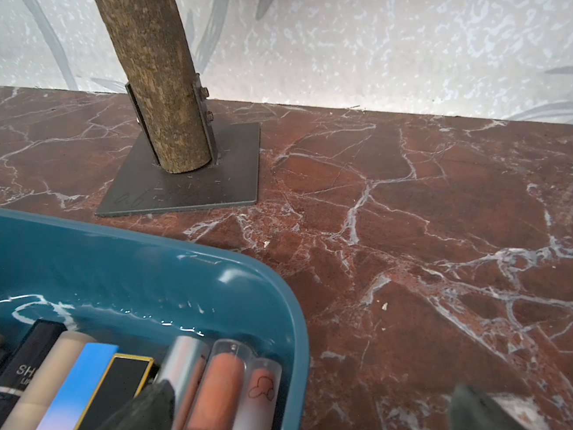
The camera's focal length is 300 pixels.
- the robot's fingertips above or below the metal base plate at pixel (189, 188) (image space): below
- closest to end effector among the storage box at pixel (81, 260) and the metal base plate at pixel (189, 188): the storage box
